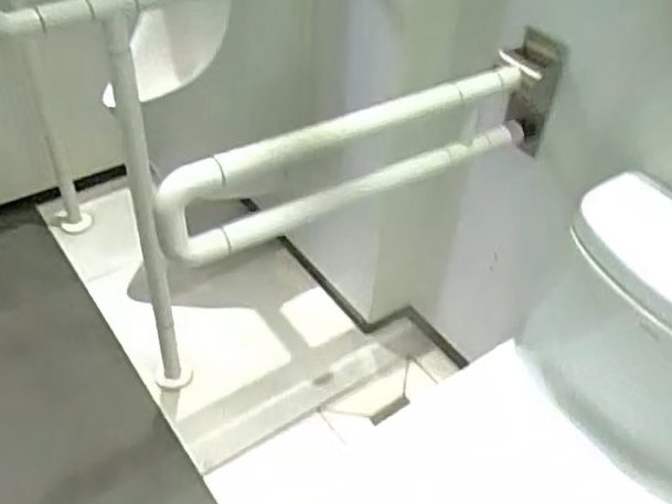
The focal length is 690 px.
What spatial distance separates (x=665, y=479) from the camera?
2.930ft

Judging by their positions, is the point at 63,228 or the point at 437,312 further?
the point at 63,228

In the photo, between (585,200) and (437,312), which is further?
(437,312)

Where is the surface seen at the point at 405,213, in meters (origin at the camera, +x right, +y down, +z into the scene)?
(0.150, -0.084, 1.490)

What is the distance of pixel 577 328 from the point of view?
1016mm

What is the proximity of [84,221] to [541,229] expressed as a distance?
126.2cm

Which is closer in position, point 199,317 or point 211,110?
point 211,110

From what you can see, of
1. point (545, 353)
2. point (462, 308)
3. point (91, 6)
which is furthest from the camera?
point (462, 308)

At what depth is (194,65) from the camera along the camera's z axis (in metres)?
1.253

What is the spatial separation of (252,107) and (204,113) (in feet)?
0.316

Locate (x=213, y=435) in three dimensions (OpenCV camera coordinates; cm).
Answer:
(-25.8, 38.5, 146.5)

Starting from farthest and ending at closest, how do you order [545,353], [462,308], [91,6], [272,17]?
[462,308]
[272,17]
[545,353]
[91,6]

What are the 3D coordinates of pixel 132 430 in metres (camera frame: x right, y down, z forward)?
(-0.436, 0.383, 1.495)

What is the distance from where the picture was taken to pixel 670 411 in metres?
0.849

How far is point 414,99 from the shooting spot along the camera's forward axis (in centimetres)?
94.1

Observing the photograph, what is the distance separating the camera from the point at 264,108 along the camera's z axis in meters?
1.382

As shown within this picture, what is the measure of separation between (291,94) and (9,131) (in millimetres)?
905

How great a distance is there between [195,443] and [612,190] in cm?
97.7

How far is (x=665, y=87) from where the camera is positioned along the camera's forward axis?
926 millimetres

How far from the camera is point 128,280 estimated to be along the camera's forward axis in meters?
1.739

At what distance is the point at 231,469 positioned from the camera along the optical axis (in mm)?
1424

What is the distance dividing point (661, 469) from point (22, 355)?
1347 millimetres

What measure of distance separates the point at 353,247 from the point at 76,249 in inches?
33.30
